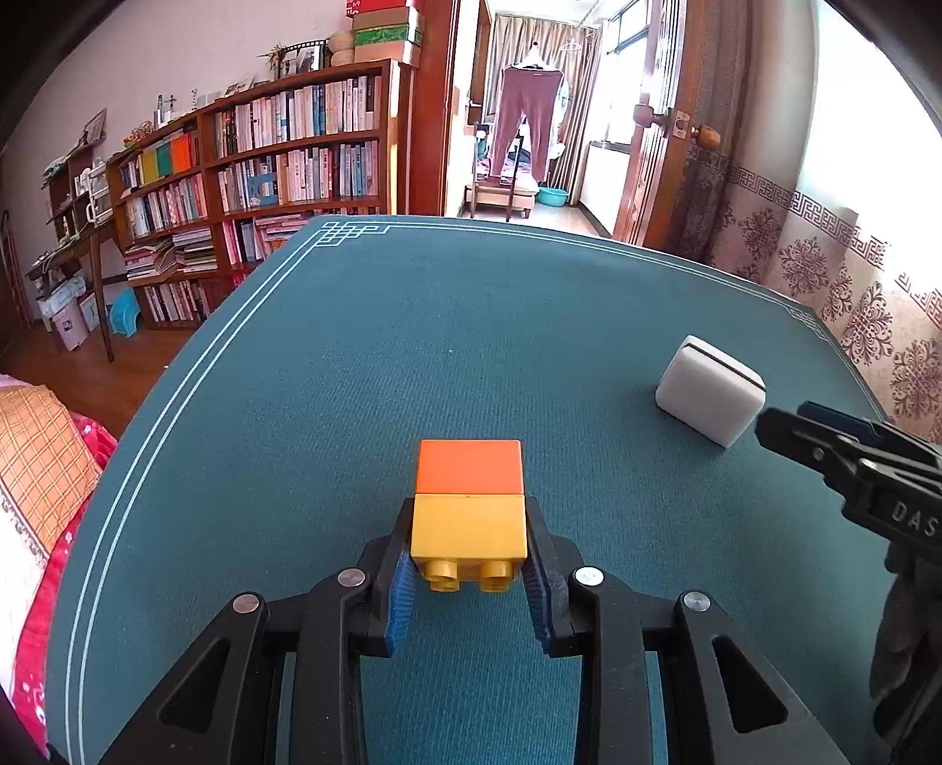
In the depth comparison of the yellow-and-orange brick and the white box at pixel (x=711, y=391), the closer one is the yellow-and-orange brick.
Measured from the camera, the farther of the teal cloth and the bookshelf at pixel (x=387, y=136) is the bookshelf.
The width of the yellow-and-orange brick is 3.1 cm.
